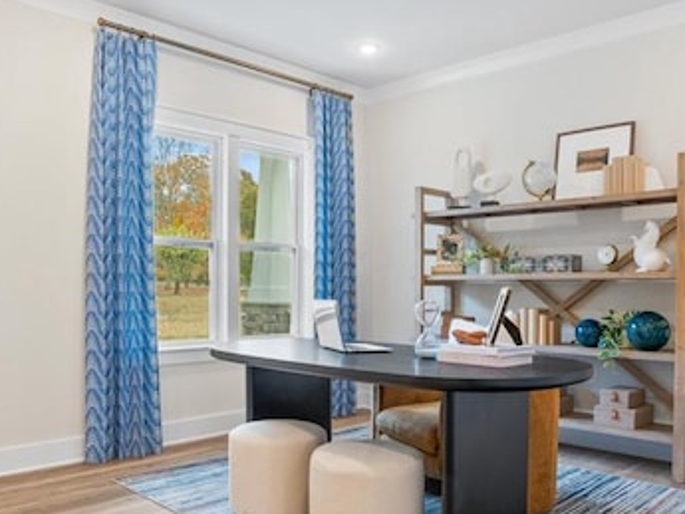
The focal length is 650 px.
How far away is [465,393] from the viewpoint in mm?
2223

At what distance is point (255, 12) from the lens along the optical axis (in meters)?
4.05

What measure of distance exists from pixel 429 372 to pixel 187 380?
2.56 meters

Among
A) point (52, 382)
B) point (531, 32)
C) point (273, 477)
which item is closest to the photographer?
point (273, 477)

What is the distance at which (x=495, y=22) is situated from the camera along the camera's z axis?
13.9 ft

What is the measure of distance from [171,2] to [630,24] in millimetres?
2819

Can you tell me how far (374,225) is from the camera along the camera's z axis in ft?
18.4

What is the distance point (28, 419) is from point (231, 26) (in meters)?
2.72

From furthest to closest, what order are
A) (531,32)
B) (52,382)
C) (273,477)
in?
(531,32) > (52,382) > (273,477)

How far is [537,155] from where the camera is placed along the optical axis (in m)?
4.57

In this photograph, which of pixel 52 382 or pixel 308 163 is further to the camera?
pixel 308 163

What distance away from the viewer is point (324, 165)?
16.9ft

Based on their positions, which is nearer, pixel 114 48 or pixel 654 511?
pixel 654 511

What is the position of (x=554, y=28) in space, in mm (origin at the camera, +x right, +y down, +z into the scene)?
(1373, -1474, 4329)

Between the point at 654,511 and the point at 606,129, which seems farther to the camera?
the point at 606,129

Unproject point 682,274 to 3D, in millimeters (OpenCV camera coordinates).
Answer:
(1785, 100, 3469)

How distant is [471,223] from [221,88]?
2.07m

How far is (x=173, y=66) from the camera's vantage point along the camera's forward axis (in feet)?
14.2

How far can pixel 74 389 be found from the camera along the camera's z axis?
3.71 meters

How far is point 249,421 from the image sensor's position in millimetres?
3047

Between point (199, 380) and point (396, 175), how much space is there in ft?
7.74

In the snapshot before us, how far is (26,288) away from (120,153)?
963 mm

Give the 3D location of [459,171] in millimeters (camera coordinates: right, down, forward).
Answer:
(839, -609, 4729)
